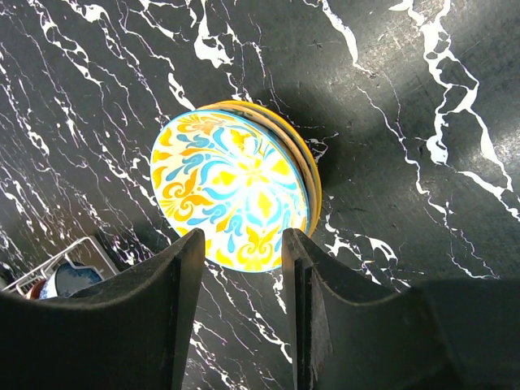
How far is the fingertip position from the flowered bowl at (224, 180)? Use a full sentence.
Answer:
The distance separating the flowered bowl at (224, 180) from the fingertips is 118 millimeters.
